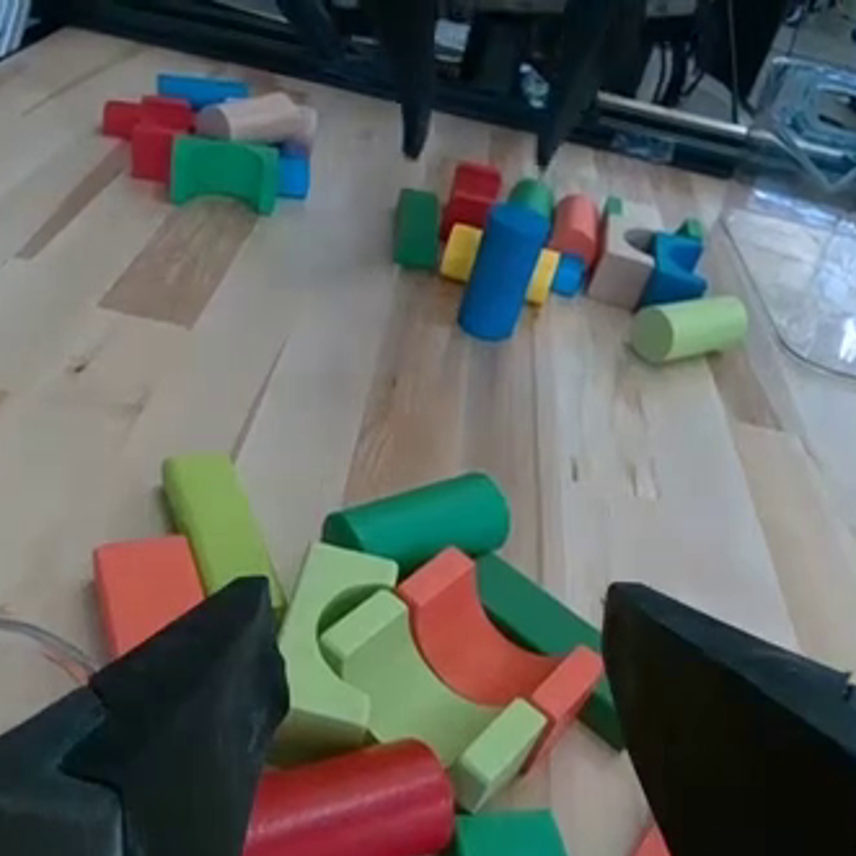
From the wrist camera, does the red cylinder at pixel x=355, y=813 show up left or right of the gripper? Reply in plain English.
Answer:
To line up with the red cylinder at pixel x=355, y=813, the gripper must shift left.
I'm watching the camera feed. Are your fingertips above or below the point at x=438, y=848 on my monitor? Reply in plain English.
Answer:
In the image, the fingertips are above the point at x=438, y=848.
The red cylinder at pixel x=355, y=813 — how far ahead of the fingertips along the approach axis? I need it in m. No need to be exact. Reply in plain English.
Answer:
The axial distance from the jaws to the red cylinder at pixel x=355, y=813 is 0.06 m.
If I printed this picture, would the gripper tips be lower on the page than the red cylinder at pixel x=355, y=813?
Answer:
No.
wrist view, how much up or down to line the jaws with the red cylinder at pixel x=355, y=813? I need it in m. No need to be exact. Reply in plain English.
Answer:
Seen from the wrist camera, the red cylinder at pixel x=355, y=813 sits off the gripper axis vertically, at 0.09 m down.
